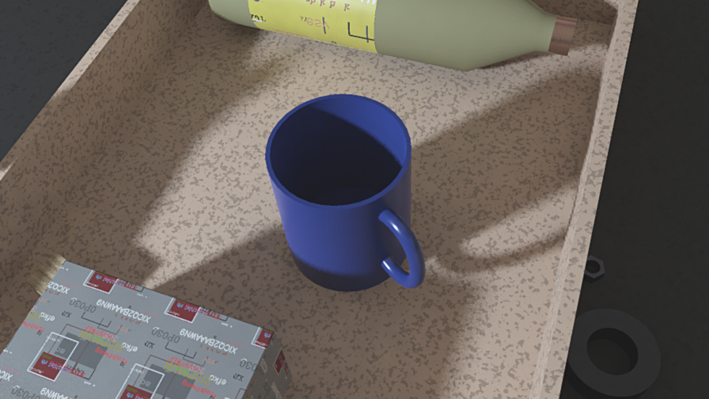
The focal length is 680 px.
(1) Out of the spot at pixel x=586, y=324 and the bottle at x=413, y=27, which one is the farther away? Use a full sentence.
Solution: Of the spot at pixel x=586, y=324 and the bottle at x=413, y=27, the more remote from the camera is the bottle at x=413, y=27.
(2) Out of the spot at pixel x=50, y=320 and the nut at x=597, y=266, which one is the farther away? Use a full sentence.
Solution: Of the spot at pixel x=50, y=320 and the nut at x=597, y=266, the more remote from the camera is the nut at x=597, y=266.
(3) Find the depth of the spot at pixel x=520, y=130. Use a full sentence.
Solution: The depth of the spot at pixel x=520, y=130 is 564 mm.
(4) Estimate the camera's range to the mug at x=346, y=170. Use a full sentence.
Solution: The depth at the mug at x=346, y=170 is 519 mm.
(5) which one is more distant the spot at pixel x=525, y=91 or the spot at pixel x=183, y=295
Use a full sentence.
Solution: In this photo, of the spot at pixel x=525, y=91 and the spot at pixel x=183, y=295, the more distant one is the spot at pixel x=525, y=91.
(6) Where along the depth axis is the spot at pixel x=249, y=241, counting from the camera? Use a full sentence.
Solution: The distance from the camera to the spot at pixel x=249, y=241 is 520 mm.
